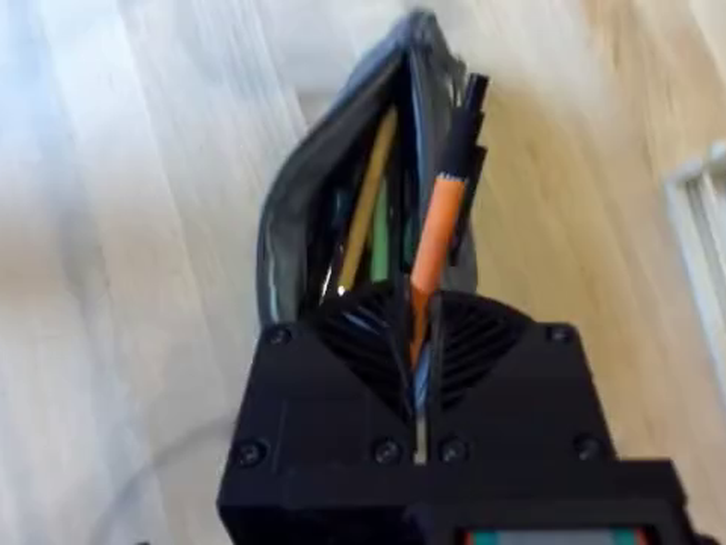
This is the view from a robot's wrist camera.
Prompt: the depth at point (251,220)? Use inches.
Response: Approximately 14.0 in.

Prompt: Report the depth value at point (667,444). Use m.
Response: It's 0.347 m away.

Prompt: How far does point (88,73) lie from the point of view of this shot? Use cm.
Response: Maybe 36.7 cm.

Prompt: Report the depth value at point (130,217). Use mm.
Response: It's roughly 349 mm from the lens.

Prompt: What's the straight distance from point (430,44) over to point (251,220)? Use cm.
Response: 15.1 cm or so.

